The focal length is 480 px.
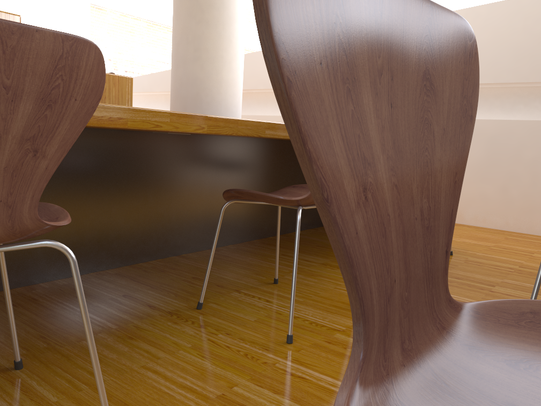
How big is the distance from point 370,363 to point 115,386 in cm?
87

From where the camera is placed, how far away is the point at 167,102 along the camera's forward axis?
597 centimetres

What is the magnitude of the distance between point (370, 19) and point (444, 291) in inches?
10.3

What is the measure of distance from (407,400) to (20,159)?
63 centimetres

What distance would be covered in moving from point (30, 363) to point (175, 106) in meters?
1.87

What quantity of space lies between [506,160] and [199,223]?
2371mm

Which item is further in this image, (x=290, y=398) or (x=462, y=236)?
(x=462, y=236)

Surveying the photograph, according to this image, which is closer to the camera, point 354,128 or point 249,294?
point 354,128

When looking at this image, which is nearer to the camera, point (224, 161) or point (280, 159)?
point (224, 161)

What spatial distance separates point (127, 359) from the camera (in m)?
1.16

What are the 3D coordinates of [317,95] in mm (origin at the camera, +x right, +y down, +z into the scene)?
(28, -63, 280)

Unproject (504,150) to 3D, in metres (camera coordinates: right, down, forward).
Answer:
(1.68, -0.38, 3.42)

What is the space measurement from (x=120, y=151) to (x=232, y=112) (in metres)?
1.00

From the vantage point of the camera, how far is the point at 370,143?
349mm

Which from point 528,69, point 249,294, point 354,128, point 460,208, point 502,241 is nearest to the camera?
point 354,128

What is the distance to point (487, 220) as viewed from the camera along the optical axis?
11.6ft

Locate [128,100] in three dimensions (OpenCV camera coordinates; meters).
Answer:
(-0.64, -0.46, 2.15)

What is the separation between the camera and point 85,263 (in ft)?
5.99

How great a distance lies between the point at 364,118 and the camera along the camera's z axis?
34cm

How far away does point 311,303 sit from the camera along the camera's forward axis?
164cm

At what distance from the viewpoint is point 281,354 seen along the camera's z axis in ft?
4.06

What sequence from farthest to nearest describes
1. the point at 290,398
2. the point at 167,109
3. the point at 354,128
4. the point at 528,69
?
the point at 167,109, the point at 528,69, the point at 290,398, the point at 354,128

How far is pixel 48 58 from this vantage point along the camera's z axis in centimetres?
70
